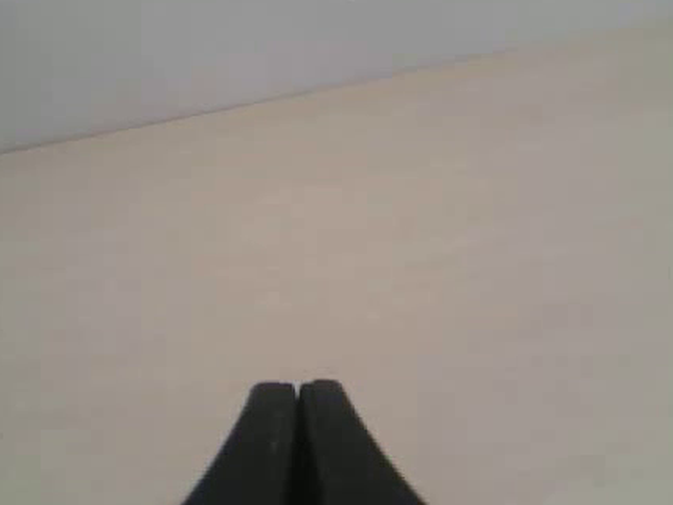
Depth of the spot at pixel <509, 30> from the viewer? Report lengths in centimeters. The depth is 65 centimeters.
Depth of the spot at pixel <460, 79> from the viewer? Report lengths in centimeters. The depth is 63 centimeters.
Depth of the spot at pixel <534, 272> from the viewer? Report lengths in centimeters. The depth is 42 centimeters.
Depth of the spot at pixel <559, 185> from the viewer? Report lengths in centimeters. The depth is 48 centimeters.
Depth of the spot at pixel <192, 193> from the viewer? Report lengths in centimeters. The depth is 54 centimeters.
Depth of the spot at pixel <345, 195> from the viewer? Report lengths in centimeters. The depth is 51 centimeters.
